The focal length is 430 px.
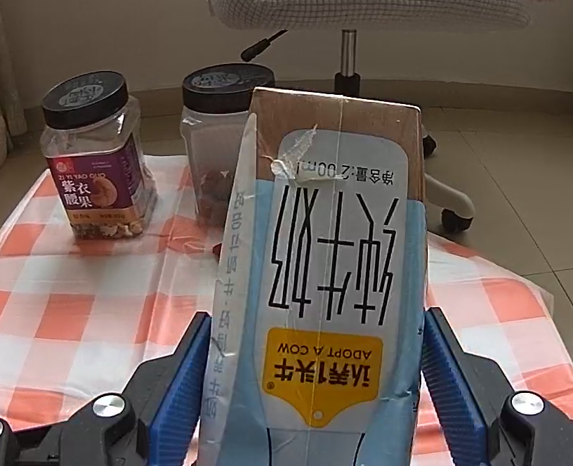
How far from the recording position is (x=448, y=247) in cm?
49.0

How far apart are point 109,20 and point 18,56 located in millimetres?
351

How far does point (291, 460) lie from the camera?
9.0cm

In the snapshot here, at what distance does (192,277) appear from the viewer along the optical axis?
1.375 feet

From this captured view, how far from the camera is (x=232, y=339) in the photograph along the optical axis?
0.098 meters

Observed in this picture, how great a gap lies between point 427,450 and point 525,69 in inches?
54.95

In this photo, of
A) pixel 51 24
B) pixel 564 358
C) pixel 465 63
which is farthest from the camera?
pixel 465 63

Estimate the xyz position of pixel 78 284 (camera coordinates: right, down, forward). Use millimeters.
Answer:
(-219, 55, 416)

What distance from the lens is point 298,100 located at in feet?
0.369

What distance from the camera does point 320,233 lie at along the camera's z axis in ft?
0.340

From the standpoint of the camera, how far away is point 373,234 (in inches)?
4.09

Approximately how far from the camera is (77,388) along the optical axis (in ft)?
1.059

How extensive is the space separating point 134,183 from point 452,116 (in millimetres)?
1134

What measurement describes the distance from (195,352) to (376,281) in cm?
4.6

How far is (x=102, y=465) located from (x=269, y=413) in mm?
42

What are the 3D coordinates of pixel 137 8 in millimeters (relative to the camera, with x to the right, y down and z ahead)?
(-448, -648, 1096)

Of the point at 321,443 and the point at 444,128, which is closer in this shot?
the point at 321,443

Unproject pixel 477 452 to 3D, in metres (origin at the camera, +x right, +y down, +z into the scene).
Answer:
(0.034, 0.041, 0.067)

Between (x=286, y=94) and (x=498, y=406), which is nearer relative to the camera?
(x=498, y=406)

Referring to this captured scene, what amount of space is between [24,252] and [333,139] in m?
0.480

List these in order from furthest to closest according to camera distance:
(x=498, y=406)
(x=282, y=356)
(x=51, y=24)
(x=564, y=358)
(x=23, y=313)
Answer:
(x=51, y=24)
(x=23, y=313)
(x=564, y=358)
(x=282, y=356)
(x=498, y=406)

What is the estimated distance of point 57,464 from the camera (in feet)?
0.216

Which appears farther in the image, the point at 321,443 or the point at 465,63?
the point at 465,63
